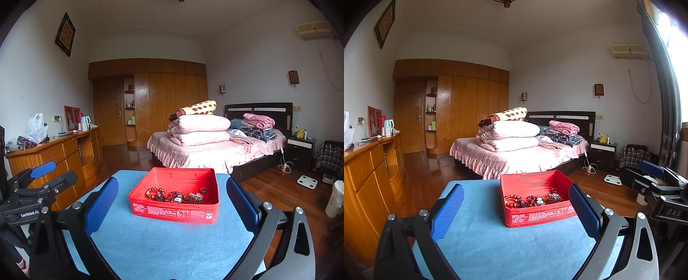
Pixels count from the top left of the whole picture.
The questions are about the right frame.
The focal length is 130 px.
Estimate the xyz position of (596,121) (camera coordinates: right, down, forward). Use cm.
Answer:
(160.9, -50.3, 225.3)

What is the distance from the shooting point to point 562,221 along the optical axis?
0.32 m

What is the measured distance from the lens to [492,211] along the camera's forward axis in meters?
0.38

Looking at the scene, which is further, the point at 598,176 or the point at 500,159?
the point at 598,176

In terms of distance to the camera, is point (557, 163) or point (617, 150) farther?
point (617, 150)

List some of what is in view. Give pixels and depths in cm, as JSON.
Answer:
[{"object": "nightstand", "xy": [603, 152], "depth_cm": 188.4}, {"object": "blue cloth-covered table", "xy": [494, 247], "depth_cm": 23.7}, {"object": "red tin box", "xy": [538, 215], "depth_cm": 31.4}]

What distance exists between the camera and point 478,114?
3.64m

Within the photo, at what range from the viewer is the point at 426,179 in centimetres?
165.4

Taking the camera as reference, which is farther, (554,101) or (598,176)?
(554,101)

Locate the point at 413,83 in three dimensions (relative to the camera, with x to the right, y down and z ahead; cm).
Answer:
(-288.4, -177.7, 256.5)

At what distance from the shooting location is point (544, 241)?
257 millimetres

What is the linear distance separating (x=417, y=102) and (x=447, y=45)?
1845mm

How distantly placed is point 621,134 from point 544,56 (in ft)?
9.04

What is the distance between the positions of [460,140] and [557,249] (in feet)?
7.36

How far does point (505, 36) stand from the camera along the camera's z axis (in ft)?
9.66

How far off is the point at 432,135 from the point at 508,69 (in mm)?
3203

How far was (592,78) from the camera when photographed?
2149 mm

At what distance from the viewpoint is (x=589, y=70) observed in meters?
2.16
